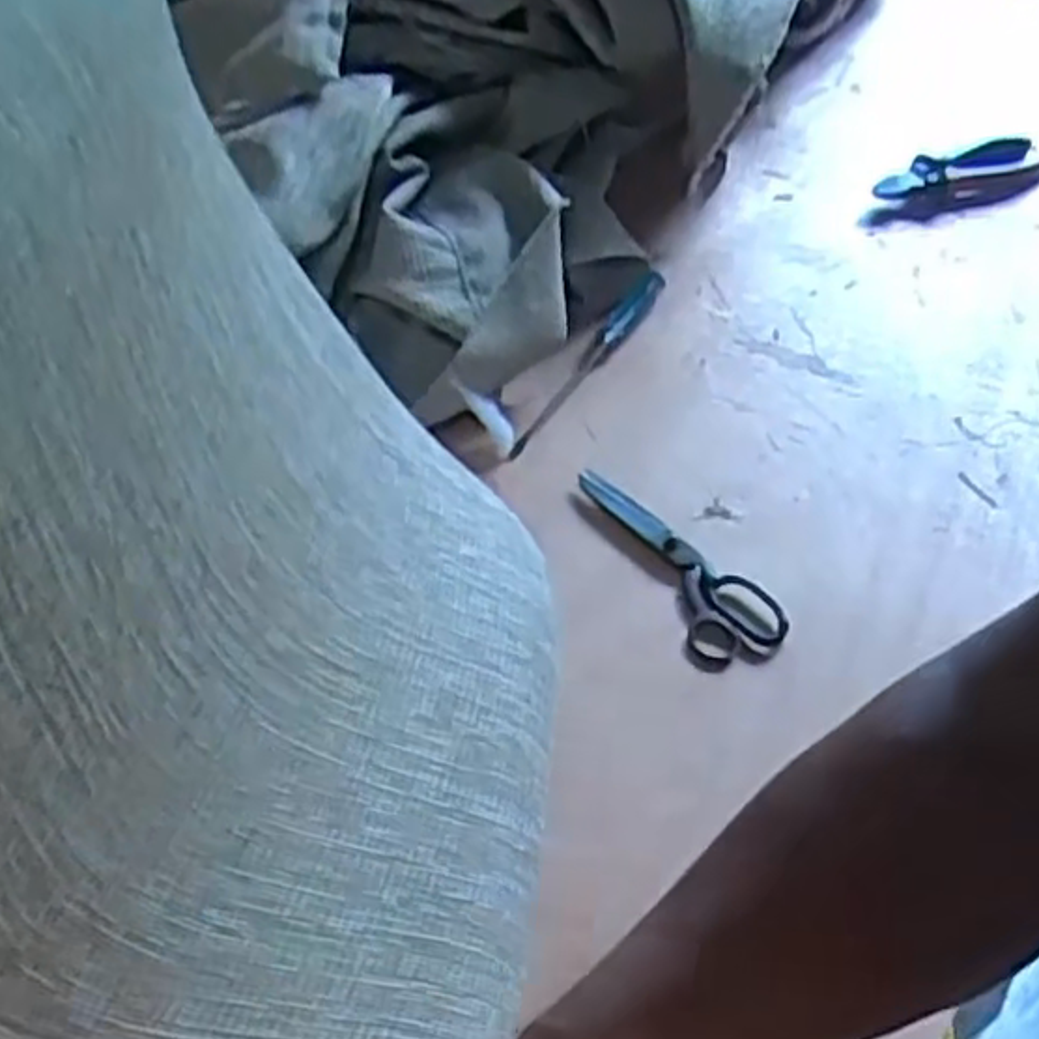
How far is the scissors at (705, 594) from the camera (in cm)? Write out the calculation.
Opposite edges: (577, 491), (787, 636)
Actual size parallel to the image plane ≈ 17.5 cm
Size in the image = √((787 - 577)² + (636 - 491)²) = 255 px
Focal length ≈ 1180 px
Distance from the camera = focal length · actual size / size in the image = 1180 · 17.5 / 255 = 81.0 cm
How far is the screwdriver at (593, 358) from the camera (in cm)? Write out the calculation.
Opposite edges: (662, 274), (506, 456)
Actual size parallel to the image plane ≈ 18.5 cm
Size in the image = √((662 - 506)² + (456 - 274)²) = 240 px
Distance from the camera = focal length · actual size / size in the image = 1180 · 18.5 / 240 = 91.0 cm
